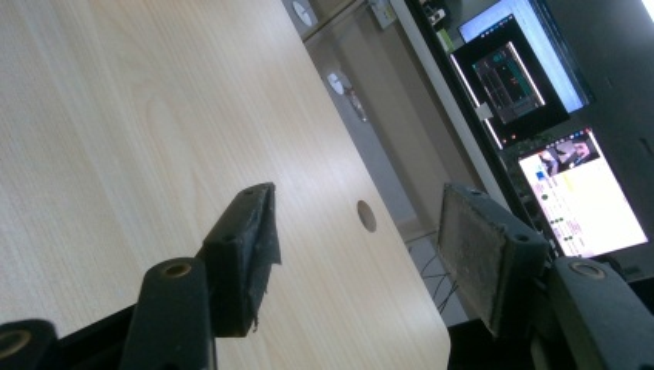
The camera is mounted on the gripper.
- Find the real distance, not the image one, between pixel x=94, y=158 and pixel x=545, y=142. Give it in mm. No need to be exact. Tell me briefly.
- Just about 2597 millimetres.
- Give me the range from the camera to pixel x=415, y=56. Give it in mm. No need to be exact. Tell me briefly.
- 1748 millimetres from the camera.
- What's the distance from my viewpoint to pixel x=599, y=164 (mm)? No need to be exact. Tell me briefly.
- Around 2091 millimetres.
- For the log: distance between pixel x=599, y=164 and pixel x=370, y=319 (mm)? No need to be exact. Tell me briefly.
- approx 2409 millimetres
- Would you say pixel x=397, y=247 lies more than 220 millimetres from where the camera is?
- yes
